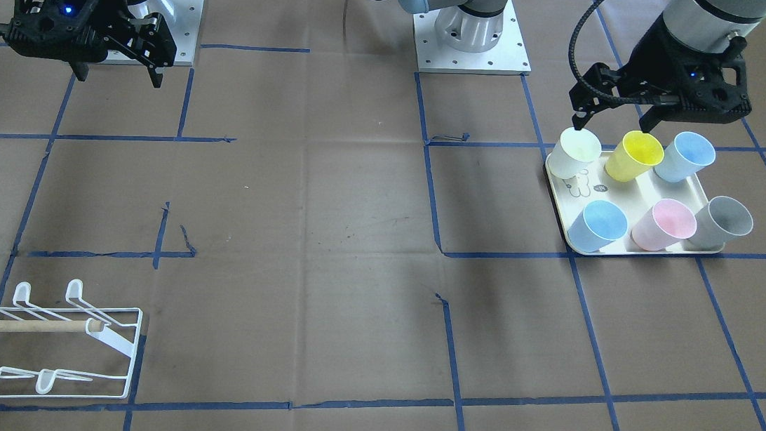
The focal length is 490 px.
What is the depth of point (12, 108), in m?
0.978
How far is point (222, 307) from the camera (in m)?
0.801
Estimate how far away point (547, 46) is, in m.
1.142
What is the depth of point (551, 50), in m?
1.136
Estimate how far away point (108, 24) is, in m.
0.502
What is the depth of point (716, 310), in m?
0.837
